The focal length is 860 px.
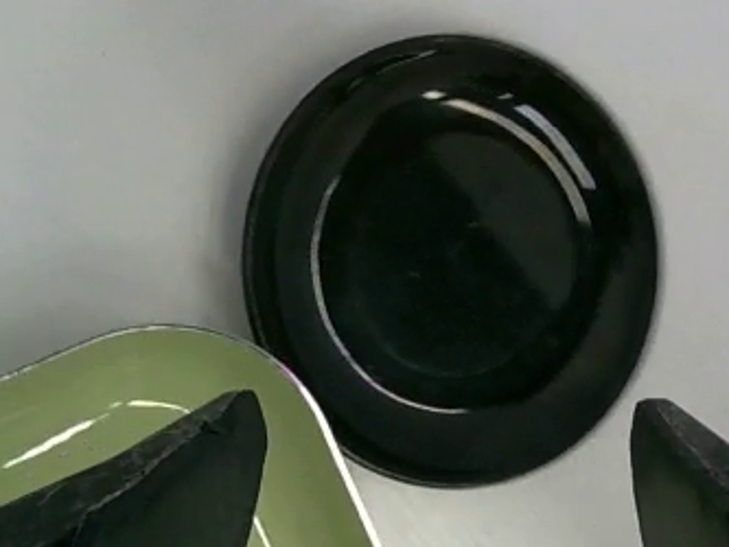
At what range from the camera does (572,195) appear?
0.304m

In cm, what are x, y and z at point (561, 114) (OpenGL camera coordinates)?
(6.9, 5.6, -29.8)

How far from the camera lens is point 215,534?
12.8 centimetres

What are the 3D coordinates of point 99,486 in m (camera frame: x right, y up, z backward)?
(-0.031, -0.025, -0.104)

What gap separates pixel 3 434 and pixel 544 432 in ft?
0.554

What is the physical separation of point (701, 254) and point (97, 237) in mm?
224

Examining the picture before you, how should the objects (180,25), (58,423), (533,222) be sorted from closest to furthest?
(58,423), (180,25), (533,222)

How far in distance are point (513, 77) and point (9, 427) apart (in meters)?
0.190

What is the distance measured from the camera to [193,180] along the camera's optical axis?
0.911ft

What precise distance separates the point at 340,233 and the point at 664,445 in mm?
176

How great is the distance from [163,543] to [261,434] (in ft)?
0.161

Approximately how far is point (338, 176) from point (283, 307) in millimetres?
45

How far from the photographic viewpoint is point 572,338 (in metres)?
0.302

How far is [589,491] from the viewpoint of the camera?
317 mm

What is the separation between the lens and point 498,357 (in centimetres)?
29.9

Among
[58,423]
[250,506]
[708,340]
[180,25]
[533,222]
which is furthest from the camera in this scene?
[708,340]

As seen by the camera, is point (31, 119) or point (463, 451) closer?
point (31, 119)

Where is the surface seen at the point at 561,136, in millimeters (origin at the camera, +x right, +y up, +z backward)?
(70, 48, -300)

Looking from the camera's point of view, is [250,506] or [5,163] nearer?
[250,506]

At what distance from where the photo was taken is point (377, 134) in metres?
0.282

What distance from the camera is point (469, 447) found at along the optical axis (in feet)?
0.945

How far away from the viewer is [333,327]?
280 mm

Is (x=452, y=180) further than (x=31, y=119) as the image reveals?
Yes
